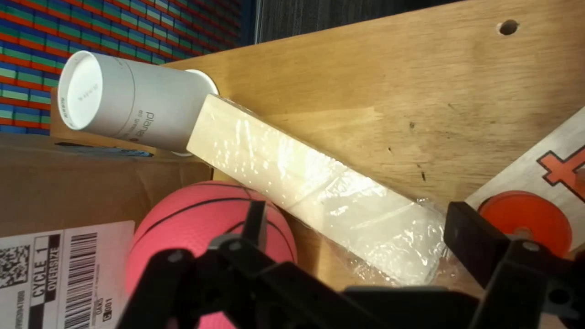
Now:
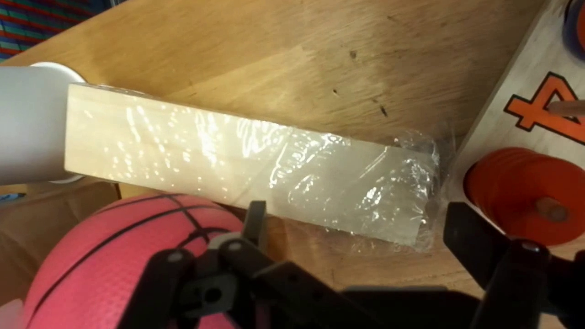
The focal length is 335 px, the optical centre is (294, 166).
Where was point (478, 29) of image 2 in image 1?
[521, 134]
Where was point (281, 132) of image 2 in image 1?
[337, 168]
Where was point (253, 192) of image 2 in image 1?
[303, 205]
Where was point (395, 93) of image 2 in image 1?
[437, 164]
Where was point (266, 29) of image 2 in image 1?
[352, 88]
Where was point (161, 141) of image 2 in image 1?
[252, 148]
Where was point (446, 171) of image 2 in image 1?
hidden
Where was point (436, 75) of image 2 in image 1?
[475, 161]
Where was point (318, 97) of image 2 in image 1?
[376, 150]
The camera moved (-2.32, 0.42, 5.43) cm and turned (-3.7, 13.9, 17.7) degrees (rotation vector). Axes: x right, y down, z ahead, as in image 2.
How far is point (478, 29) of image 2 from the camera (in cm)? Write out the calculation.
Same point in image 1: (521, 134)
Lens distortion: small
Corrected for the turn = (521, 134) rotated by (3.7, -13.9, -17.7) degrees = (400, 68)
Shift in x = 400 - 478 = -78 px
Pixels from centre = 400 - 294 = 106 px
Depth = (focal length × move right - pixels from centre × move ahead) / shift = (335 × (-2.32) - 106 × 5.43) / (-78) = (-777.2 - 575.58) / (-78) = -1352.78 / (-78) = 17.3 cm
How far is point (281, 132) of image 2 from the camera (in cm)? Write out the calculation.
Same point in image 1: (337, 168)
Lens distortion: small
Corrected for the turn = (337, 168) rotated by (3.7, -13.9, -17.7) degrees = (252, 146)
Shift in x = 252 - 281 = -29 px
Pixels from centre = 252 - 294 = -42 px
Depth = (focal length × move right - pixels from centre × move ahead) / shift = (335 × (-2.32) - (-42) × 5.43) / (-29) = (-777.2 - (-228.06)) / (-29) = -549.14 / (-29) = 18.9 cm
